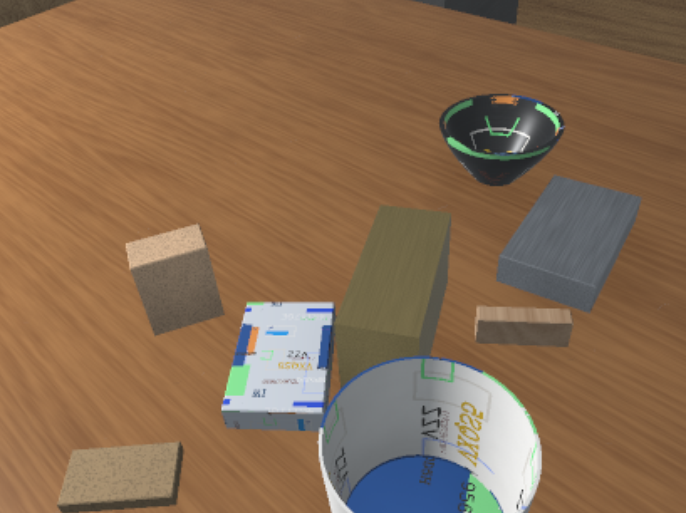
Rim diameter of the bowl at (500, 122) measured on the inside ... 9.2 centimeters
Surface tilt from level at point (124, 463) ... 0 degrees
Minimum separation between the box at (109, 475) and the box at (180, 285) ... 9.6 centimeters
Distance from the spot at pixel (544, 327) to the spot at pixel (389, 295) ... 10.8 centimeters
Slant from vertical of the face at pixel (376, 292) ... 90 degrees
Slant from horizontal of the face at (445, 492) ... 0 degrees
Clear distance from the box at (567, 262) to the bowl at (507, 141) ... 1.6 centimeters
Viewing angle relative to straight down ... 49 degrees
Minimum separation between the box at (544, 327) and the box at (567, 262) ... 2.5 centimeters
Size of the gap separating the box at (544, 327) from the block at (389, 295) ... 2.5 centimeters
